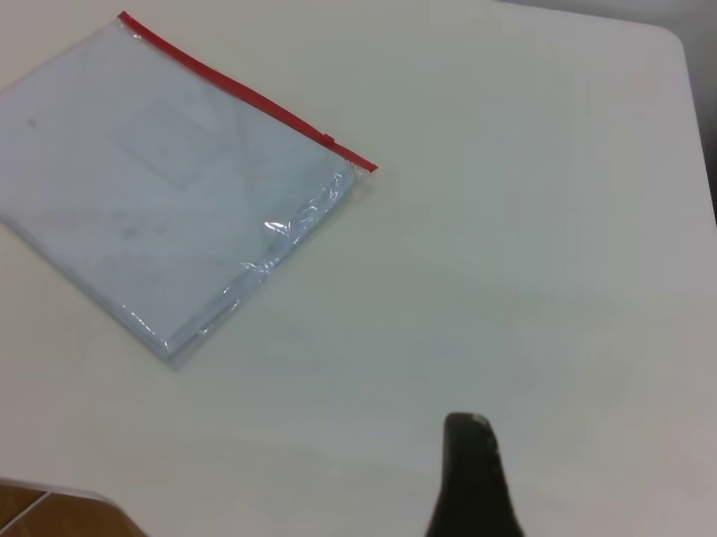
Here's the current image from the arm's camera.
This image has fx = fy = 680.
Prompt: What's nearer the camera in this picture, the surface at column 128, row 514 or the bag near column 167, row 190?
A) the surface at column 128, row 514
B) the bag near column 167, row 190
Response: A) the surface at column 128, row 514

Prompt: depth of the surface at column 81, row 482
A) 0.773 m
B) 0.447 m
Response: B) 0.447 m

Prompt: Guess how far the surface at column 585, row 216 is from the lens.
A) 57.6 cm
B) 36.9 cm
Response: A) 57.6 cm

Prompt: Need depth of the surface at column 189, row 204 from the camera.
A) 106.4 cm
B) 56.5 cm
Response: B) 56.5 cm

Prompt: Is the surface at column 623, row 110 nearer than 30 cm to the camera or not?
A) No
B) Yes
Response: A) No

